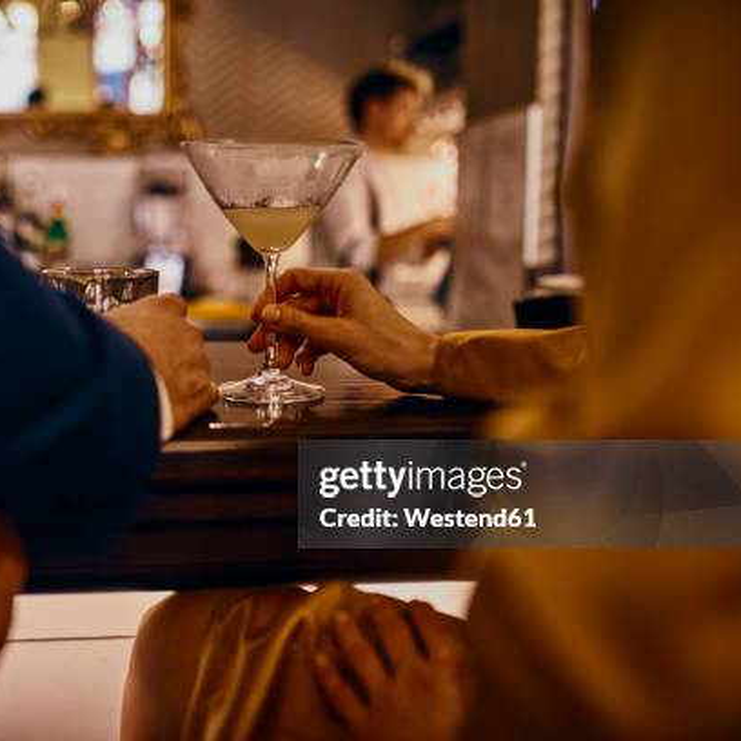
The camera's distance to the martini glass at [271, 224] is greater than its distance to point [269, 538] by 5.8 inches.
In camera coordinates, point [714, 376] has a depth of 25.1 inches.
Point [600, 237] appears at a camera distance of 25.6 inches.
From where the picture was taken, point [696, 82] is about 24.7 inches away.
